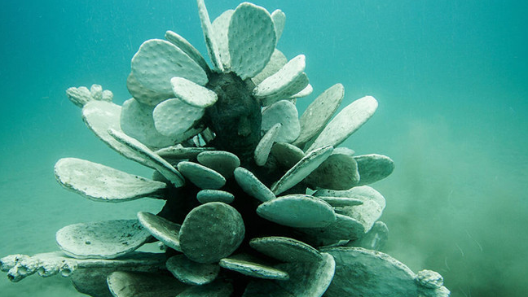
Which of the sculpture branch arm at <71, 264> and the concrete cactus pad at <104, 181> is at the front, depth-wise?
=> the sculpture branch arm
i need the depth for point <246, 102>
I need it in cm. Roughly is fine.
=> 132 centimetres
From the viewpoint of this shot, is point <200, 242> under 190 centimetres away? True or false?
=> true
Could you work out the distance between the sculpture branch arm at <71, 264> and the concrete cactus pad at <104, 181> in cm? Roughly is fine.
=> 34 centimetres
